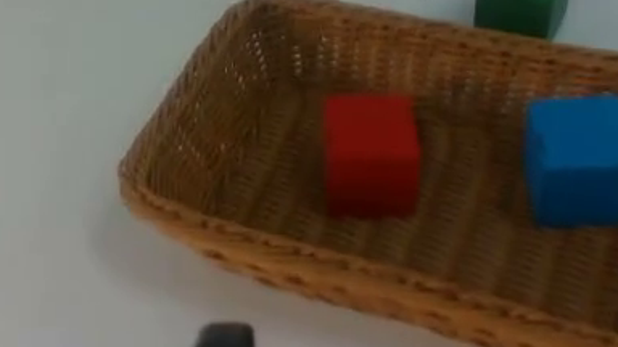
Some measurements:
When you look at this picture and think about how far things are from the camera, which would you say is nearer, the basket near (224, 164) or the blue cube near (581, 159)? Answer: The blue cube.
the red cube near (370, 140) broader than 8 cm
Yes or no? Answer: No.
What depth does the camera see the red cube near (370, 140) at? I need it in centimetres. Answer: Approx. 51.9 cm.
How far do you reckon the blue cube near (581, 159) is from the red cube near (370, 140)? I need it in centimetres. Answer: Approx. 10.6 cm.
